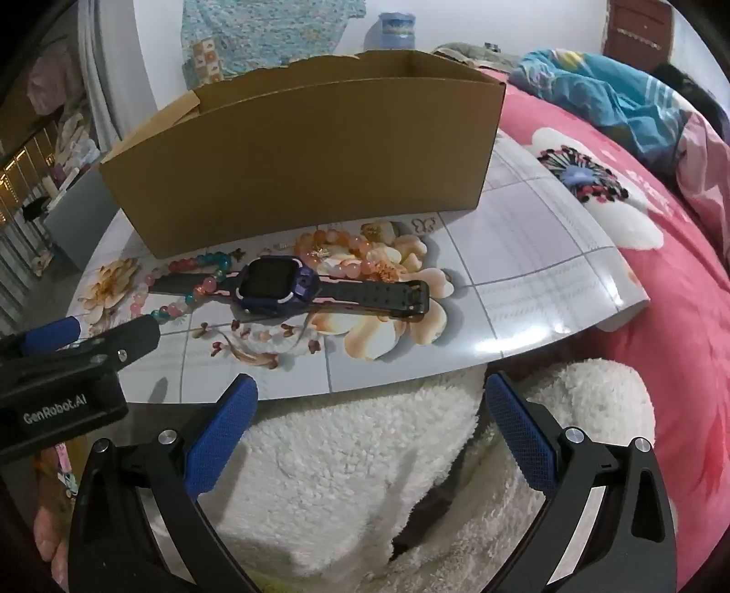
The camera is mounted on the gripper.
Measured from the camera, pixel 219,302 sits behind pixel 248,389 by 3.2 inches.
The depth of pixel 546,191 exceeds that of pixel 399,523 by 4.0 inches.
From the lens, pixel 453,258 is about 7.8 inches away.
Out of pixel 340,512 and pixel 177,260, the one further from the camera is pixel 177,260.
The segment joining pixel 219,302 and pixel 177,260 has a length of 3.3 inches.
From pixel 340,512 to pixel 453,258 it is 7.1 inches.
